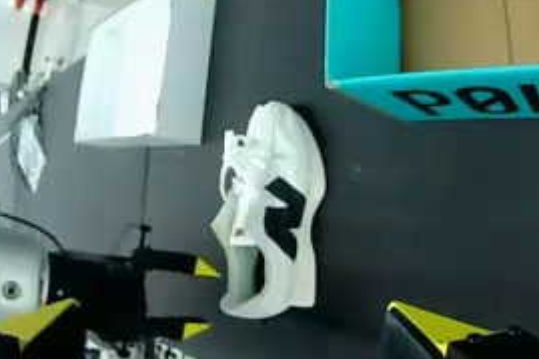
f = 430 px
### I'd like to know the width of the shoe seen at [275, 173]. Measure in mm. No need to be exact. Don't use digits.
one hundred sixteen millimetres

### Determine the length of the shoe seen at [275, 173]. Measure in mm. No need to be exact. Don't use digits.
two hundred eighty-one millimetres

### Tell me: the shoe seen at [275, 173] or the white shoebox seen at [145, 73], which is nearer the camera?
the shoe

